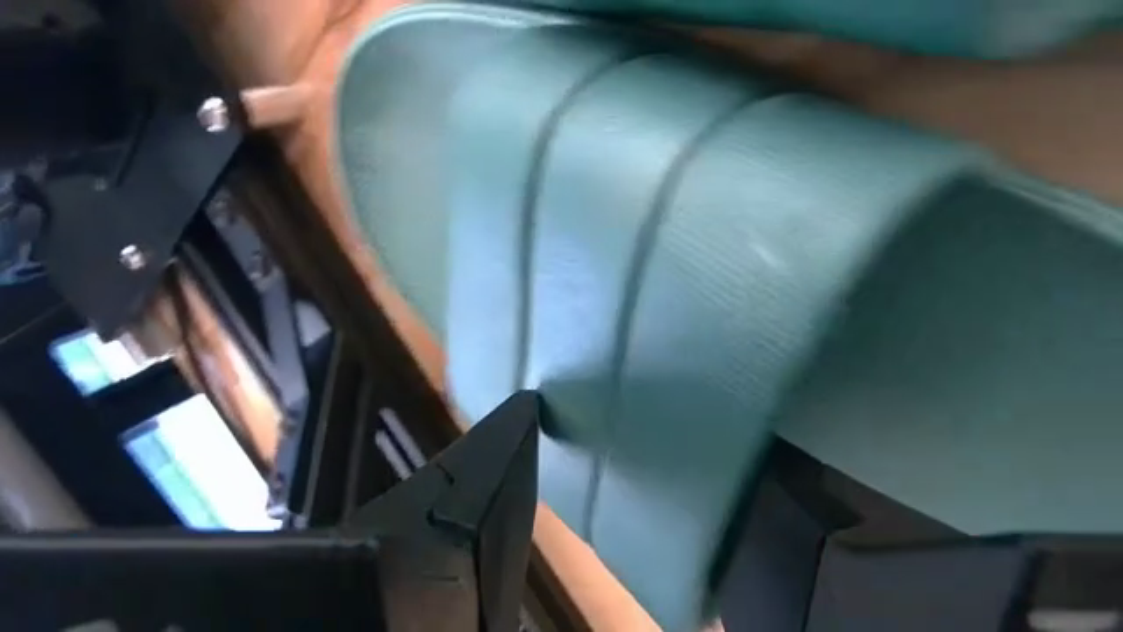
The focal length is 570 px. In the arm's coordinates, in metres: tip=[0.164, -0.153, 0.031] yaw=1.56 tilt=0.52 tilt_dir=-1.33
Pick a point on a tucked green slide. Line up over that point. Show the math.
Tucked green slide: pixel (692, 251)
Where the gripper would land: (618, 420)
Error right in the image ≈ 0.014 m
Error up in the image ≈ 0.039 m
Image right, in the arm's axes = (cos(yaw), sin(yaw)) = (cos(1.56), sin(1.56)) = (0.011, 1.000)
Image up, in the arm's axes = (-sin(yaw), cos(yaw)) = (-1.000, 0.011)
Move = error right × image right + error up × image up = 0.014 × (0.011, 1.000) + 0.039 × (-1.000, 0.011) = (-0.039, 0.014) m
Target = tip + move = (0.164, -0.153) + (-0.039, 0.014) = (0.125, -0.139) m
Distance to move = √((-0.039)² + 0.014²) = 0.041 m
Already lined up (within 0.02 m)? 0.041 ≥ 0.02, so no
